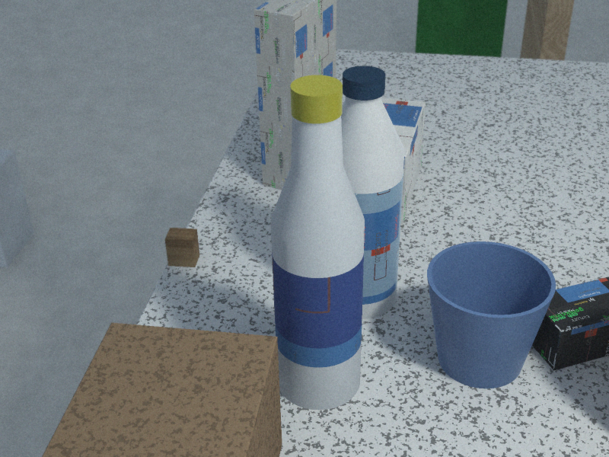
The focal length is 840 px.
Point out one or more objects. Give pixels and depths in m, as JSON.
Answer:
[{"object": "bottle", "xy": [317, 256], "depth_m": 0.515}, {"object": "box", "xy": [284, 59], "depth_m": 0.757}, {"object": "cup", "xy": [490, 291], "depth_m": 0.633}, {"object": "block", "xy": [182, 247], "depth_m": 0.720}]

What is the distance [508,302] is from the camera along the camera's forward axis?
24.77 inches

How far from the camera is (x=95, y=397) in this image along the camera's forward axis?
467 mm

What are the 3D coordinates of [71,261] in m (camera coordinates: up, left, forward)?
(-0.086, 0.603, 2.176)

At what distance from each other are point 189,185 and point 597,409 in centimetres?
199.7

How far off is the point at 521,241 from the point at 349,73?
10.35 inches

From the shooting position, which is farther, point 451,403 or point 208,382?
point 451,403

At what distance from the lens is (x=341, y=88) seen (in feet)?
1.577

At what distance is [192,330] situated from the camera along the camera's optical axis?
0.513 meters

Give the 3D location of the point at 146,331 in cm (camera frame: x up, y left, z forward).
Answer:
(-6.3, 9.6, 51.4)

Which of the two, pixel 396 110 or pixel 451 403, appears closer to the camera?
pixel 451 403

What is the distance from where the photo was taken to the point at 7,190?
2.119 metres

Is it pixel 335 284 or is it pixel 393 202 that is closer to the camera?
pixel 335 284

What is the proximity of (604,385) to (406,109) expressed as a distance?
333mm

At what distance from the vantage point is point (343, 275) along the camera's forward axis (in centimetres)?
52.8

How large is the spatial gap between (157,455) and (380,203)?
259 mm

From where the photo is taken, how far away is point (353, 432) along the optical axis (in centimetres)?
57.0

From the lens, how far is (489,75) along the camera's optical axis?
106.3 cm
